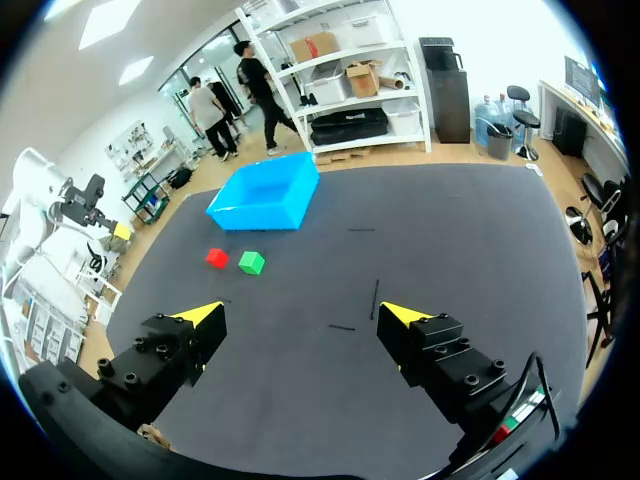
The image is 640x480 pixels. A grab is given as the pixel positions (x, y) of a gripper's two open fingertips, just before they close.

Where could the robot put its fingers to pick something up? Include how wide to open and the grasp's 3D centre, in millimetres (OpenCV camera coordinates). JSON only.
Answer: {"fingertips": [[243, 275], [265, 255]], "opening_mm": 55, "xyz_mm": [-98, 59, 374]}

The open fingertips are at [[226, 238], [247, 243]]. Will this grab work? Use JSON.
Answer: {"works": false, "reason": "misses"}

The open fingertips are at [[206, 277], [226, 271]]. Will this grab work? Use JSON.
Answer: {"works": false, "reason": "misses"}

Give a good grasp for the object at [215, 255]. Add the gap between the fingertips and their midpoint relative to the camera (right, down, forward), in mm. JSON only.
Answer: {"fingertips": [[212, 273], [225, 249]], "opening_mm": 63, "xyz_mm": [-192, 60, 422]}

